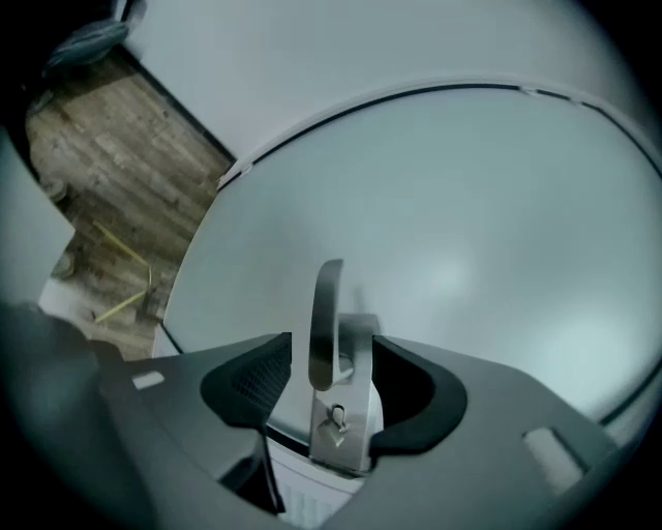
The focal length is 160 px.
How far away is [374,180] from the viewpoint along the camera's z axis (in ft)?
0.820

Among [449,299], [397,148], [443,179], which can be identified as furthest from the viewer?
[397,148]

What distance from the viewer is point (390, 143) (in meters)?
0.280

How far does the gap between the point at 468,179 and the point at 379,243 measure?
0.548 feet

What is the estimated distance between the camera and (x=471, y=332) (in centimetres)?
10.8

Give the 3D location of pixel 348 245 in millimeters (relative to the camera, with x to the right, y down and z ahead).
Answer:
(23, -22, 216)

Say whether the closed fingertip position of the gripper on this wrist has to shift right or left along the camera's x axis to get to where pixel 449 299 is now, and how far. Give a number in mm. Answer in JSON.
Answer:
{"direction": "right", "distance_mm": 123}

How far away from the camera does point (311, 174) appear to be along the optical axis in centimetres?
36.1

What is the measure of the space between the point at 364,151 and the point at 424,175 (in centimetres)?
16.7

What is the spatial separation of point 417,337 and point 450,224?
0.136m

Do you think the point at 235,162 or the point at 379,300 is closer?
the point at 379,300

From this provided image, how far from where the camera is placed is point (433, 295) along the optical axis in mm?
140

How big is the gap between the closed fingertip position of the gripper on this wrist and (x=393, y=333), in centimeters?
8.1

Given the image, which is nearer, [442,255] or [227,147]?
[442,255]

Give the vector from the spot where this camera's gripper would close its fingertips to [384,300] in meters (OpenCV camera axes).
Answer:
(0.064, -0.011, 0.056)

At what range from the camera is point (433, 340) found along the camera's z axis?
0.402 ft

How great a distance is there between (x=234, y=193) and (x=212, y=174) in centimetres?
44.3

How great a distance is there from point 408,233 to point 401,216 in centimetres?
2.8

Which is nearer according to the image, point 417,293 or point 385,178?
point 417,293

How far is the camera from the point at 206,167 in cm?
75.9

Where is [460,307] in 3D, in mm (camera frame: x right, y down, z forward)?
(124, 44, 122)

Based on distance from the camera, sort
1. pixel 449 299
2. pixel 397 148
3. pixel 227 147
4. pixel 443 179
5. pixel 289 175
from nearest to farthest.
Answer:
pixel 449 299 → pixel 443 179 → pixel 397 148 → pixel 289 175 → pixel 227 147

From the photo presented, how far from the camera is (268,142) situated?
67.2cm

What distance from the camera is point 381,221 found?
0.208 meters

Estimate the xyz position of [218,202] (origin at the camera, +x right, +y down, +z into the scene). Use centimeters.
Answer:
(-62.1, -32.8, 72.2)

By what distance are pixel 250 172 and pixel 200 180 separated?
434 millimetres
